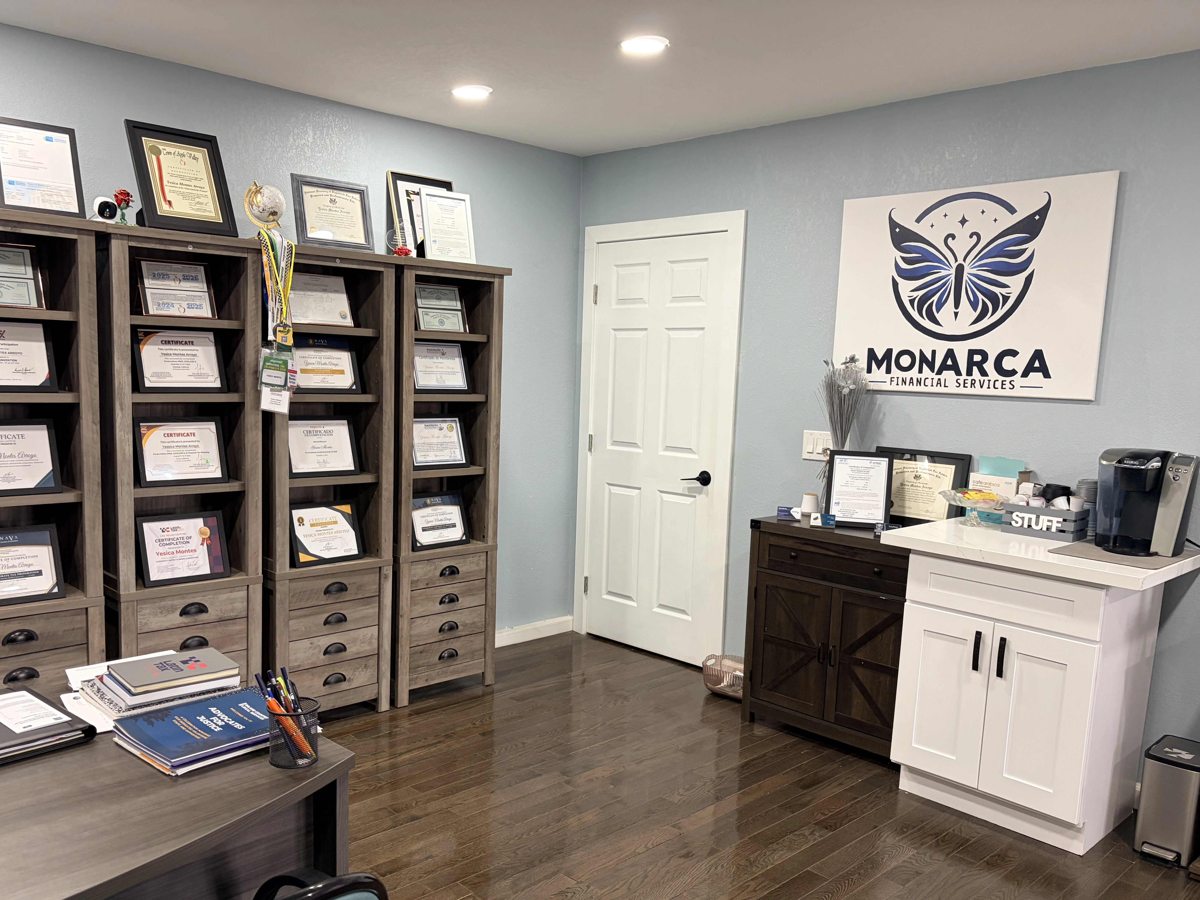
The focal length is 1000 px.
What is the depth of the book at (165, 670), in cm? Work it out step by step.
Edges: (116, 680), (230, 660)
Real size: about 23.2 cm
Size in the image = sqrt((230 - 116)^2 + (680 - 660)^2) = 116 px
Distance = focal length * real size / size in the image = 1000 * 23.2 / 116 = 200.0 cm
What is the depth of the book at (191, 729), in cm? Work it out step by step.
Edges: (120, 743), (267, 707)
Real size: about 27.6 cm
Size in the image = sqrt((267 - 120)^2 + (743 - 707)^2) = 151 px
Distance = focal length * real size / size in the image = 1000 * 27.6 / 151 = 182.8 cm
